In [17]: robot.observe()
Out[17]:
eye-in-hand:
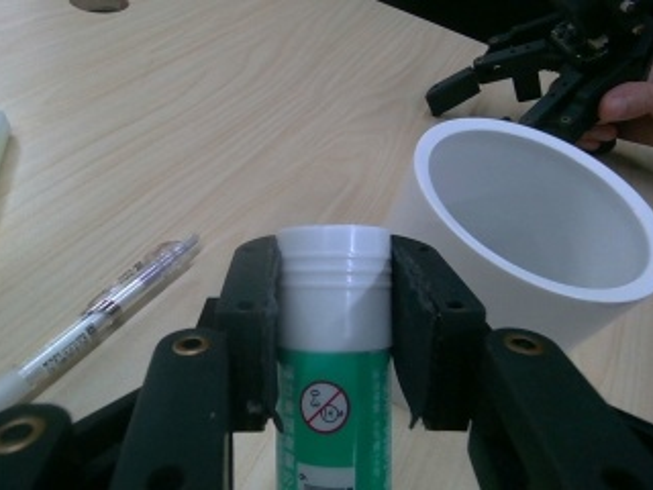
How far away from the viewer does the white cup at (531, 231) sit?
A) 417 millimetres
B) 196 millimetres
B
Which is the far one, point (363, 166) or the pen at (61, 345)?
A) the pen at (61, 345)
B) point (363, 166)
B
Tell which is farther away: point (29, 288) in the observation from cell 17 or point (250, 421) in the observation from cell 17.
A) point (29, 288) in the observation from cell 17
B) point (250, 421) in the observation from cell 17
A
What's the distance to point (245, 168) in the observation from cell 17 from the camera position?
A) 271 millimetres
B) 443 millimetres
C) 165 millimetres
A
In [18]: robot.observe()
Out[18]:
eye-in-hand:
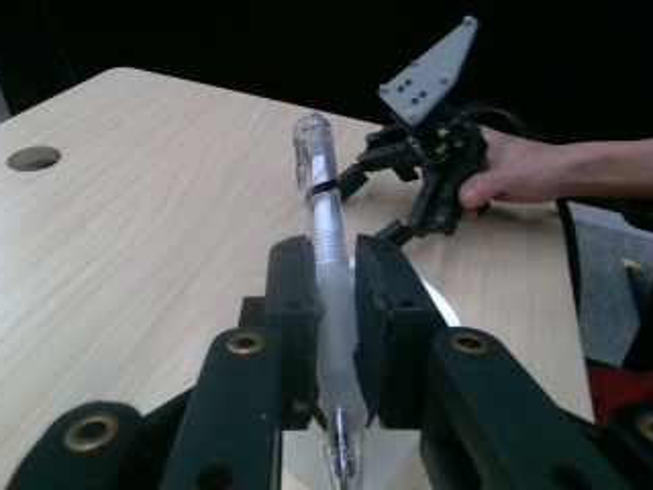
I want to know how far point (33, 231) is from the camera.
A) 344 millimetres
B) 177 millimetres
A
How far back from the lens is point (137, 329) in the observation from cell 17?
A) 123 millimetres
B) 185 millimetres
B
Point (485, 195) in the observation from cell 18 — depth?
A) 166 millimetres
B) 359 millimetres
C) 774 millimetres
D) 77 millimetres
B
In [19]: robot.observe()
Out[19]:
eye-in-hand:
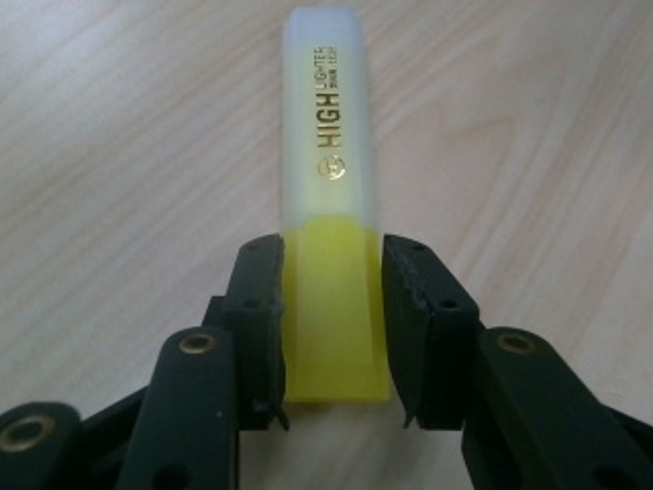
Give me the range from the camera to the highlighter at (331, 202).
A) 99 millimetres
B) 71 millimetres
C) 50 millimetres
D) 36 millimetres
A
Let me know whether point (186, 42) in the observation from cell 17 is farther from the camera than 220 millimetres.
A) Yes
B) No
A
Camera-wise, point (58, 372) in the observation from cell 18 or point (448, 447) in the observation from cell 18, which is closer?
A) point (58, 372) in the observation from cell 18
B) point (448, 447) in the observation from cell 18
B
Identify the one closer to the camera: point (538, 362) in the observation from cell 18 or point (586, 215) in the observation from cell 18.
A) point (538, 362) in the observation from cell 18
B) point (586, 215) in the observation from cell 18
A
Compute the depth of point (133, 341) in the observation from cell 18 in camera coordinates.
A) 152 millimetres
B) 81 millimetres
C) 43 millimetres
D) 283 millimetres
D
